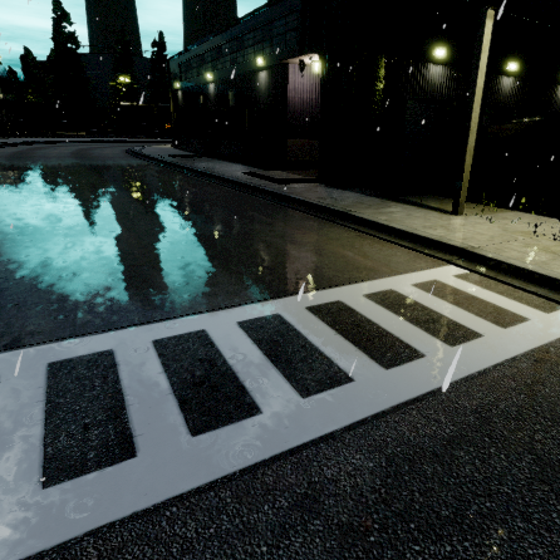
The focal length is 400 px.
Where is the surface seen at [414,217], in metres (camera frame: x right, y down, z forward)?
(3.82, -1.75, 10.86)

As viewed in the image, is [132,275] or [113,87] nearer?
[132,275]

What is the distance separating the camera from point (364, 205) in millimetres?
12611

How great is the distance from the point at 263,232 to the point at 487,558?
27.7 ft

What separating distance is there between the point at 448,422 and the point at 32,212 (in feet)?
40.5

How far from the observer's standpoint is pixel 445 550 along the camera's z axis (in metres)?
2.48

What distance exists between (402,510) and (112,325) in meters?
4.16

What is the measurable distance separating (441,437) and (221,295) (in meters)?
3.94

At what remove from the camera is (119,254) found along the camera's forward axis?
8421 mm

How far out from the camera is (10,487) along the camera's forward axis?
3147 mm

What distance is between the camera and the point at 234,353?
4.79m

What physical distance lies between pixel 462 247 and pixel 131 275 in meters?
6.40

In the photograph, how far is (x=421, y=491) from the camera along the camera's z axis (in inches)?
114

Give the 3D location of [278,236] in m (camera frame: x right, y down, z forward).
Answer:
(0.00, -1.06, 9.82)

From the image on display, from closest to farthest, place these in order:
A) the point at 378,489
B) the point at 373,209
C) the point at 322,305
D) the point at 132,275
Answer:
the point at 378,489 < the point at 322,305 < the point at 132,275 < the point at 373,209

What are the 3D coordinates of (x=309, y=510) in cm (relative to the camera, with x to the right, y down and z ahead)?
(22, 159, 281)

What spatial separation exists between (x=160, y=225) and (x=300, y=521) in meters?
9.20

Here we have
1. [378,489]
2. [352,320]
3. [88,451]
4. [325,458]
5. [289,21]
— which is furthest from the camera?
[289,21]

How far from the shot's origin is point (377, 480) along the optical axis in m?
3.01

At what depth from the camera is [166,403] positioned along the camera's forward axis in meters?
3.97

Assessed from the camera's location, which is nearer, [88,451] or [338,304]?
[88,451]

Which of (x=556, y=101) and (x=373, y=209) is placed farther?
(x=556, y=101)

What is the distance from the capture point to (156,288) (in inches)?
264
